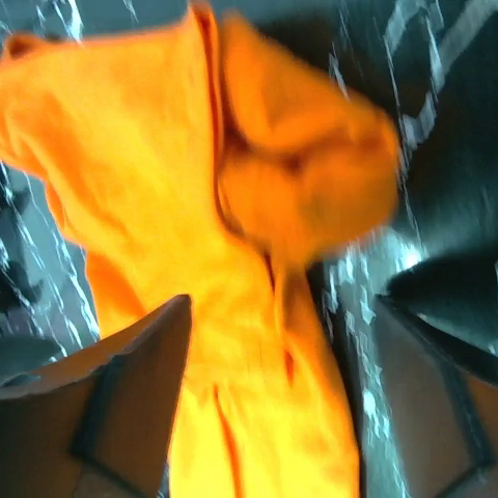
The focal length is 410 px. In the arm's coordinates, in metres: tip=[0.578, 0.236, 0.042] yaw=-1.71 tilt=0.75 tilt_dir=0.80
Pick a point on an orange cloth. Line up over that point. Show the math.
Orange cloth: pixel (204, 163)
Going straight down, the gripper lands at: (320, 276)
Offset right in the picture ≈ -0.035 m
Offset up in the picture ≈ 0.048 m
Picture right, in the arm's axes = (cos(yaw), sin(yaw)) = (cos(-1.71), sin(-1.71)) = (-0.139, -0.990)
Picture up, in the arm's axes = (-sin(yaw), cos(yaw)) = (0.990, -0.139)
Move = offset right × picture right + offset up × picture up = -0.035 × (-0.139, -0.990) + 0.048 × (0.990, -0.139) = (0.052, 0.028) m
Goal = tip + move = (0.578, 0.236) + (0.052, 0.028) = (0.630, 0.264) m
Distance to move = √(0.052² + 0.028²) = 0.059 m
Lined up to begin with (within 0.02 m)? 0.059 ≥ 0.02, so no
